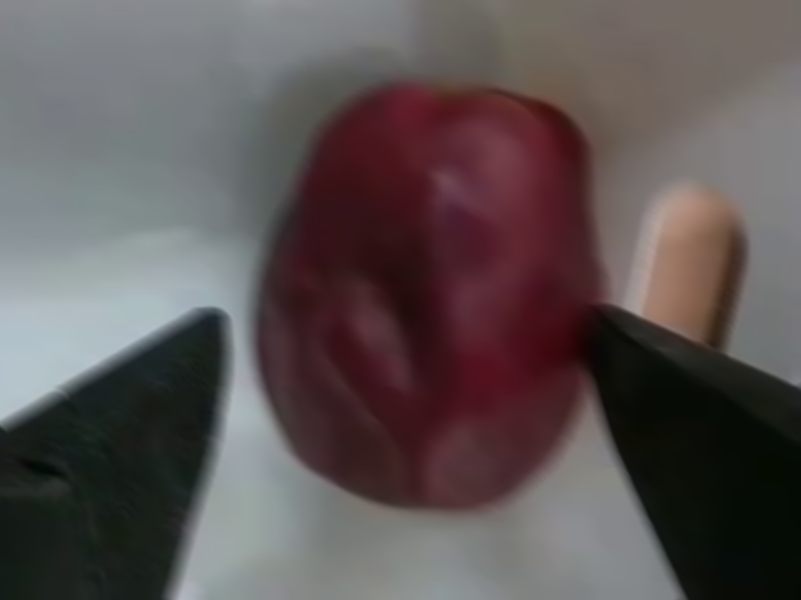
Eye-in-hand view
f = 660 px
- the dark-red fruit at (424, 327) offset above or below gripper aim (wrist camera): up by 0.4 cm
